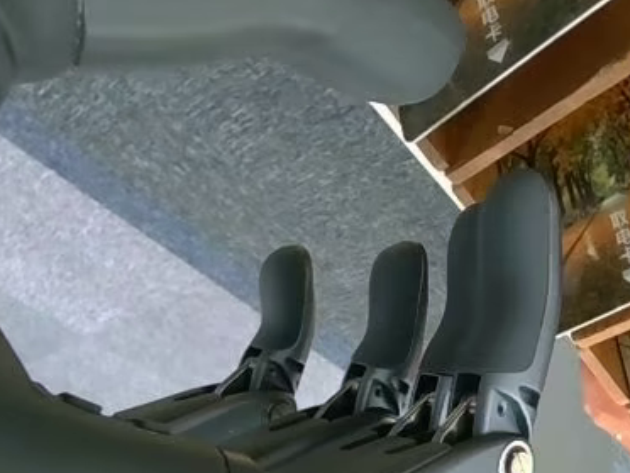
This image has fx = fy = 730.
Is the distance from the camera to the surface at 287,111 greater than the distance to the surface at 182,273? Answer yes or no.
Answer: no
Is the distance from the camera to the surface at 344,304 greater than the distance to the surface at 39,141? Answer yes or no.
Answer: yes
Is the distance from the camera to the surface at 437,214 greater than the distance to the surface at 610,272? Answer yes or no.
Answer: yes
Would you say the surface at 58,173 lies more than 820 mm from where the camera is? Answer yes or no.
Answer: yes
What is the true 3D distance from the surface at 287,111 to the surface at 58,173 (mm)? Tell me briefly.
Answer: As the crow flies, the surface at 287,111 to the surface at 58,173 is 351 mm.
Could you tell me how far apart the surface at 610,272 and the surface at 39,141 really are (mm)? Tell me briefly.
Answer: Straight-line distance, the surface at 610,272 to the surface at 39,141: 1046 mm.
